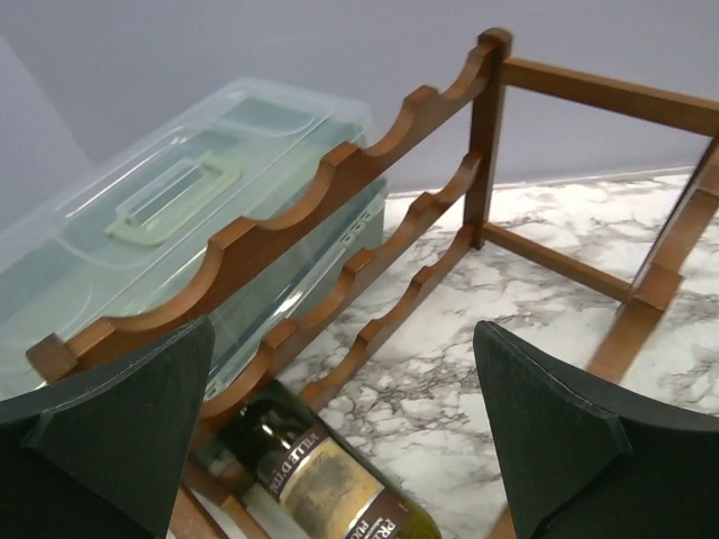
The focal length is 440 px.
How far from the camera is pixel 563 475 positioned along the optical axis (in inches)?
3.33

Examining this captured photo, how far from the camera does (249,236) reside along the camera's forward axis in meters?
0.268

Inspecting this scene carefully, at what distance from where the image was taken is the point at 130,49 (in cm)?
52.0

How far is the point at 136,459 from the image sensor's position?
0.099 meters

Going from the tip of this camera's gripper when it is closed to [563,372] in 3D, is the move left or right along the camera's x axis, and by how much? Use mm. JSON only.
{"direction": "right", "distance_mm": 51}

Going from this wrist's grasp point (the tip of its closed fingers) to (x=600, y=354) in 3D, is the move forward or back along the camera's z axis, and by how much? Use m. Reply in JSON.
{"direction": "forward", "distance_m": 0.056}

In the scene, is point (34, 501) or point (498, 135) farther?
point (498, 135)

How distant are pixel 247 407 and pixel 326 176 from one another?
208mm

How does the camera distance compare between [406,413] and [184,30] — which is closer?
[406,413]

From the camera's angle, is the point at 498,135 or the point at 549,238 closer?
the point at 498,135

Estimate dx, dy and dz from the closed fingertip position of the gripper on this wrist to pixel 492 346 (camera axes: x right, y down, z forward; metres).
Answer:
(0.045, 0.002, -0.020)

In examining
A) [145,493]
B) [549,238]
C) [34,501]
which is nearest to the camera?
[34,501]

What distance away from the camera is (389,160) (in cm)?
34.2

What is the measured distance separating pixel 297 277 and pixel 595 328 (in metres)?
0.335

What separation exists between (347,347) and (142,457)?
1.340ft

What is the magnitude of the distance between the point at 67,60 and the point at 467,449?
0.633 m

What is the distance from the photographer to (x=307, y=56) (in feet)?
1.751

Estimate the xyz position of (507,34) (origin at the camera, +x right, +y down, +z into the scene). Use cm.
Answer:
(12.8, -21.4, 38.8)

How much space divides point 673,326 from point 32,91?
0.796m

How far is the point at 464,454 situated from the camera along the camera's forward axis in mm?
416

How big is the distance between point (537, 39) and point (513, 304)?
320 millimetres

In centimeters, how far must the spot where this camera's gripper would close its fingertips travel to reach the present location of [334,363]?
35.5

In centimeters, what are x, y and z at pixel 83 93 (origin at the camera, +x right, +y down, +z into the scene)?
(-35.7, -23.1, 55.5)

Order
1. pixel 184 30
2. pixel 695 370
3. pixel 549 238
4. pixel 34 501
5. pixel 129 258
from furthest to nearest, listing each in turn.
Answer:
pixel 549 238 → pixel 184 30 → pixel 695 370 → pixel 129 258 → pixel 34 501

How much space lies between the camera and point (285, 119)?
444 millimetres

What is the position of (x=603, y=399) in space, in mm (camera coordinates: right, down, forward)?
(45, 23, 81)

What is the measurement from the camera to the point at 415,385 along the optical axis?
46.8 centimetres
